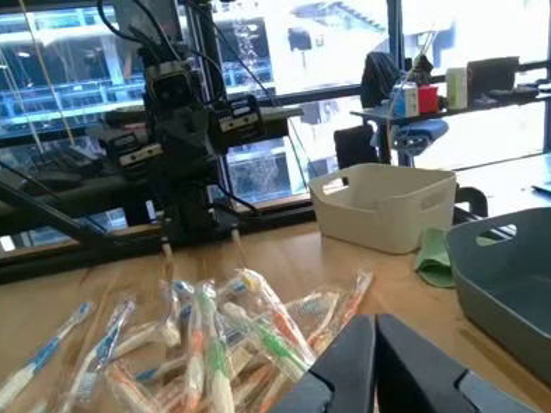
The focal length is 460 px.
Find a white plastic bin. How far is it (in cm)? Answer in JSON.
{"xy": [393, 202], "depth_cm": 56.4}
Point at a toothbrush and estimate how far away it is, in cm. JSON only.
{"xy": [20, 378], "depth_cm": 41.6}
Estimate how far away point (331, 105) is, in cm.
362.9
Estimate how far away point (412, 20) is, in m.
3.664
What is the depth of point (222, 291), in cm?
52.8
